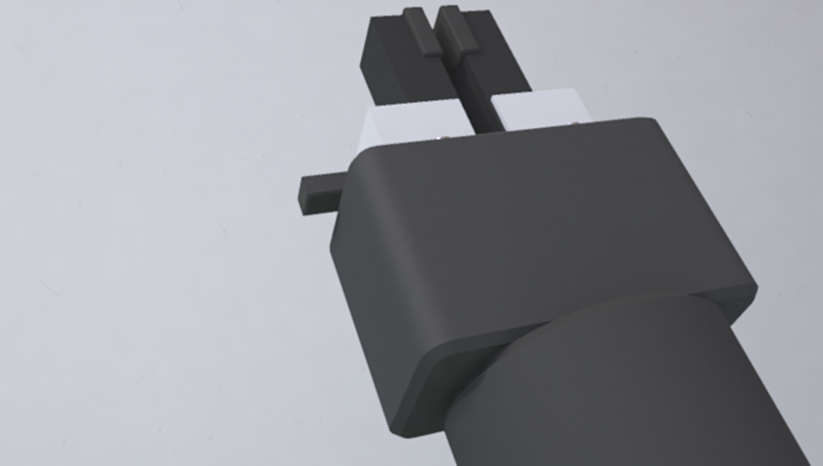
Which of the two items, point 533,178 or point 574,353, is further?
point 533,178

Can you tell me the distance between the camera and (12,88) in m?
1.398

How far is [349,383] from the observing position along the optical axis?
122.9 cm

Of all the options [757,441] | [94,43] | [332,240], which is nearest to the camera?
[757,441]

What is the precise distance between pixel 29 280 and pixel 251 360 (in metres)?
0.330

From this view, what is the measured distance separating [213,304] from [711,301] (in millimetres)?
1125

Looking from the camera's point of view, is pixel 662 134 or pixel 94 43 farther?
pixel 94 43

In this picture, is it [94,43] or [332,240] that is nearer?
[332,240]

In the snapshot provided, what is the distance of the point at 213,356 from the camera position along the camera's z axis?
1.242m

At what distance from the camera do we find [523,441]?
0.171 m

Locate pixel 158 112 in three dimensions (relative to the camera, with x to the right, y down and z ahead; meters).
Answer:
(-0.372, -0.178, 1.384)

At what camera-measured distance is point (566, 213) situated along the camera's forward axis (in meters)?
0.202

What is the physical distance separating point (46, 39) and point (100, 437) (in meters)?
0.622

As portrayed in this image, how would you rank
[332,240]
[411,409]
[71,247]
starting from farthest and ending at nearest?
[71,247] > [332,240] > [411,409]

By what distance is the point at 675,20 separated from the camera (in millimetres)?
1450

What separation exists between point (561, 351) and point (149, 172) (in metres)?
1.244

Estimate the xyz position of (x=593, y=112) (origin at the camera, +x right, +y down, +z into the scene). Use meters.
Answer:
(0.268, -0.178, 1.387)

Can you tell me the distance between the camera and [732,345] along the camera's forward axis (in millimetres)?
182

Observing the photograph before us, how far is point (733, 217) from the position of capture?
1323mm

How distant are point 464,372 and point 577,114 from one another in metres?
0.084

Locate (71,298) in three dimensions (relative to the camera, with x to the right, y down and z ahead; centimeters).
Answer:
(-46.0, 8.9, 127.2)

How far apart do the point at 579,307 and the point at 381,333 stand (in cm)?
4.2

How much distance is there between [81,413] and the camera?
47.74 inches
